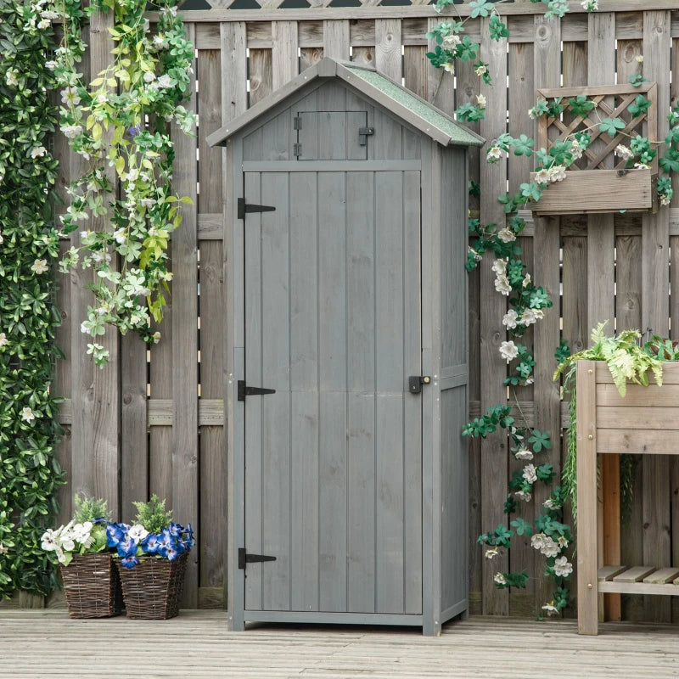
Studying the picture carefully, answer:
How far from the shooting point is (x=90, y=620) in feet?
30.3

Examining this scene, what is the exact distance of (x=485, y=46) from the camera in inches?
364

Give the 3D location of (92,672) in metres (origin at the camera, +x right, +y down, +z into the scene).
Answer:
(-0.84, 1.14, 7.68)

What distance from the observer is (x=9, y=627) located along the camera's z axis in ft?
29.9

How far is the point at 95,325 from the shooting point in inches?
372

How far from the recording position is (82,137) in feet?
30.6

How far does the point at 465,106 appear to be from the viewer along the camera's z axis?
9141 mm

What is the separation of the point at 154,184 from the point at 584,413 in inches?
85.2

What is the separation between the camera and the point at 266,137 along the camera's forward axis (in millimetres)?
8648

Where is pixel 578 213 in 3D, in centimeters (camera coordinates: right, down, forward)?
(95, -50, 897)

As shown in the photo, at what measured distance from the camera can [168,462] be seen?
382 inches

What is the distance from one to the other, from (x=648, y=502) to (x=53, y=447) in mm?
2578

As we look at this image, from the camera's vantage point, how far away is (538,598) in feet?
30.6

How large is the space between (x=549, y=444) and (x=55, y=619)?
2174mm

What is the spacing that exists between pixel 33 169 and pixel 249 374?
59.4 inches

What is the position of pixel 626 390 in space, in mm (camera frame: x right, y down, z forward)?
(1059, 189, 8289)

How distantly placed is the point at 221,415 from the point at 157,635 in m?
1.24

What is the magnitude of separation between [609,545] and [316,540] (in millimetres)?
1255
